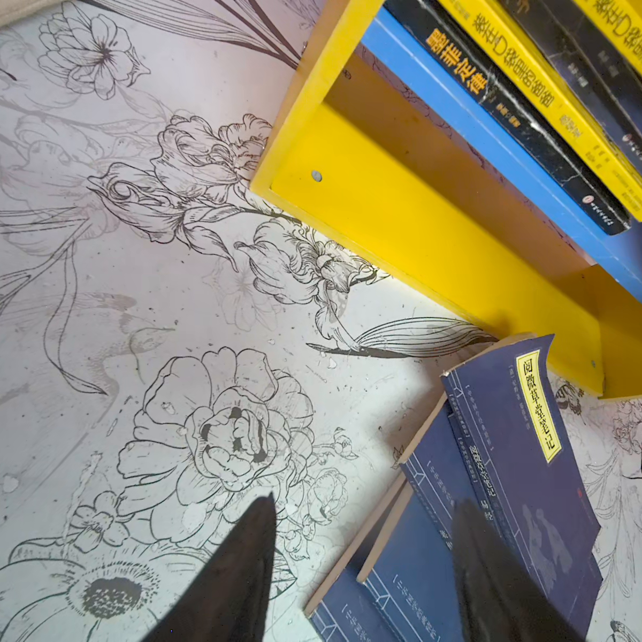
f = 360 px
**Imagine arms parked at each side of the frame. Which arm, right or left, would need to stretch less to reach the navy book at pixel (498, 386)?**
right

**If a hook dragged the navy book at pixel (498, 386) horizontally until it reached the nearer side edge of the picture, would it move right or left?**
right

